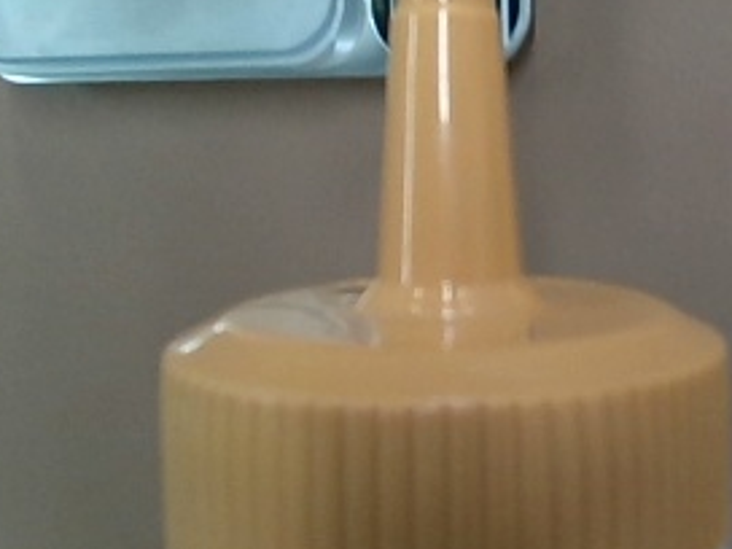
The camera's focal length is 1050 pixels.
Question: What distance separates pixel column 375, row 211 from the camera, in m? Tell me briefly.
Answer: Around 0.367 metres.

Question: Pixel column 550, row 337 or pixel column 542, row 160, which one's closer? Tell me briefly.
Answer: Pixel column 550, row 337 is nearer.

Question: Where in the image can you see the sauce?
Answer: column 442, row 509

